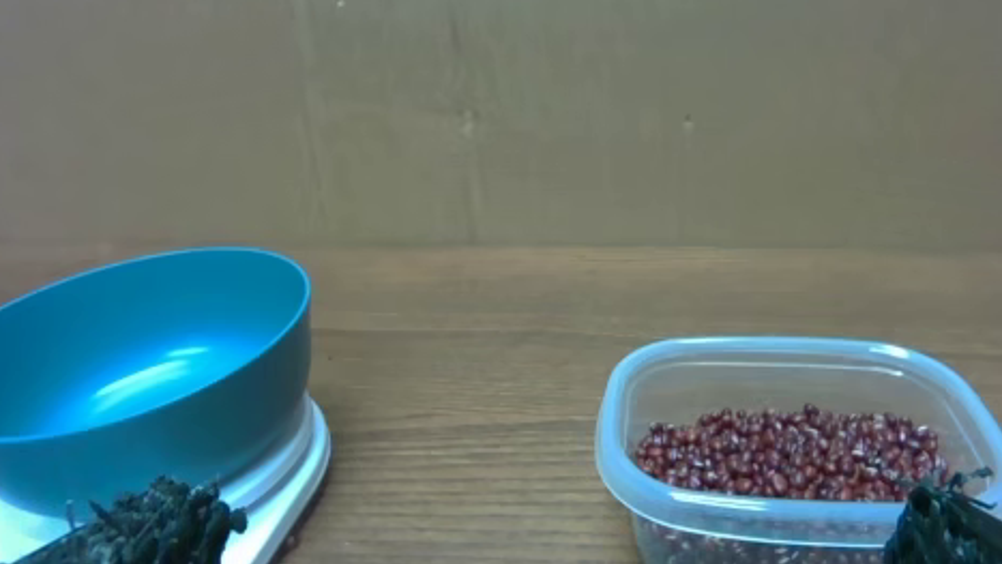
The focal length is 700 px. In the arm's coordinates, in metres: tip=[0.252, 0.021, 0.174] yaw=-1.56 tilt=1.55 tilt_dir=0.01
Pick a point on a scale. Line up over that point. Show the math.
Scale: at (271, 492)
Spot straight below the gripper: below the picture
Gap right in the picture ~ -0.149 m
Gap up in the picture ~ 0.179 m
Picture right, in the arm's axes = (cos(yaw), sin(yaw)) = (cos(-1.56), sin(-1.56)) = (0.011, -1.000)
Picture up, in the arm's axes = (-sin(yaw), cos(yaw)) = (1.000, 0.011)
Move = gap right * picture right + gap up * picture up = -0.149 * (0.011, -1.000) + 0.179 * (1.000, 0.011) = (0.177, 0.151) m
Goal = tip + move = (0.252, 0.021) + (0.177, 0.151) = (0.429, 0.172) m
Distance to move = sqrt(0.177**2 + 0.151**2) = 0.233 m
Already lined up (within 0.02 m)? 0.233 >= 0.02, so no
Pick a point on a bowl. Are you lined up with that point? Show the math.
Bowl: at (123, 382)
Spot straight below the gripper: below the picture
Gap right in the picture ~ -0.252 m
Gap up in the picture ~ 0.244 m
Picture right, in the arm's axes = (cos(yaw), sin(yaw)) = (cos(-1.56), sin(-1.56)) = (0.011, -1.000)
Picture up, in the arm's axes = (-sin(yaw), cos(yaw)) = (1.000, 0.011)
Move = gap right * picture right + gap up * picture up = -0.252 * (0.011, -1.000) + 0.244 * (1.000, 0.011) = (0.241, 0.255) m
Goal = tip + move = (0.252, 0.021) + (0.241, 0.255) = (0.493, 0.276) m
Distance to move = sqrt(0.241**2 + 0.255**2) = 0.351 m
Lined up (within 0.02 m)? 0.351 >= 0.02, so no
